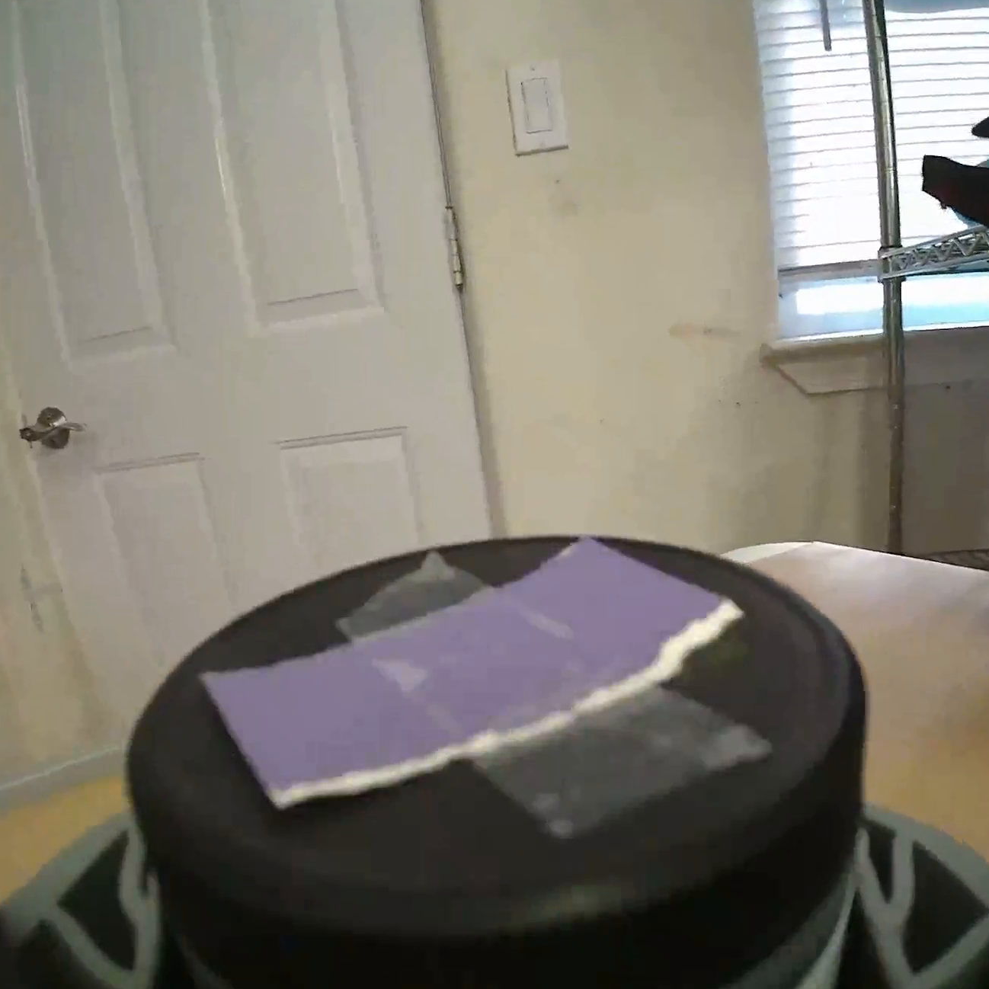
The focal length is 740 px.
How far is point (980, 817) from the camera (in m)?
0.185
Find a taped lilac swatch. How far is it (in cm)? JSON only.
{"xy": [468, 704], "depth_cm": 6.6}
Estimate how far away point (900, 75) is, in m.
0.862
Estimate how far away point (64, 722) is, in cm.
134.6
